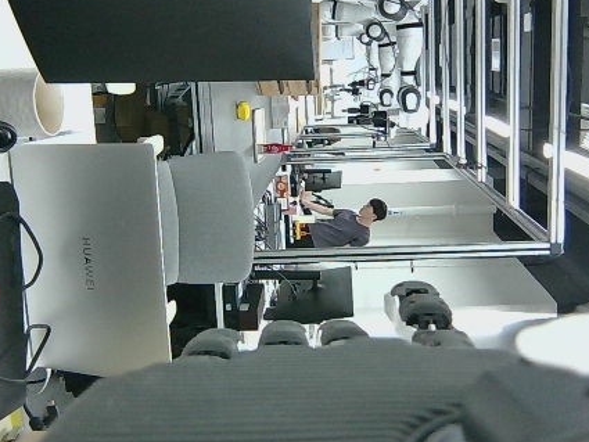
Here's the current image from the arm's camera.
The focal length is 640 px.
larger camera distance the point at [99, 268] or the point at [118, 40]: point at [99, 268]
larger camera distance the point at [276, 441] or the point at [146, 255]: point at [146, 255]
larger camera distance the point at [351, 427] or the point at [286, 36]: point at [286, 36]
measured distance the point at [146, 255] to the point at [351, 427] (inches): 29.6
the point at [286, 36] to the point at [118, 419] dist (inches): 25.4
